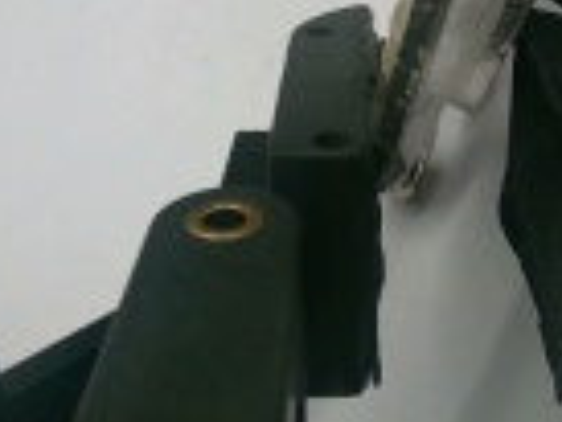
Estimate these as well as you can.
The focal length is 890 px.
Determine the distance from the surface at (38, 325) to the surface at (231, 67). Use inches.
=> About 2 in
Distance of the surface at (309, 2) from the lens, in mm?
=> About 181 mm
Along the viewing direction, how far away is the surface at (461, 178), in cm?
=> About 15 cm
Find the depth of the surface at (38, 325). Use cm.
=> About 16 cm
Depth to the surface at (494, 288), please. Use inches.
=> About 5 in
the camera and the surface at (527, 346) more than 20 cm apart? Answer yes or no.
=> No
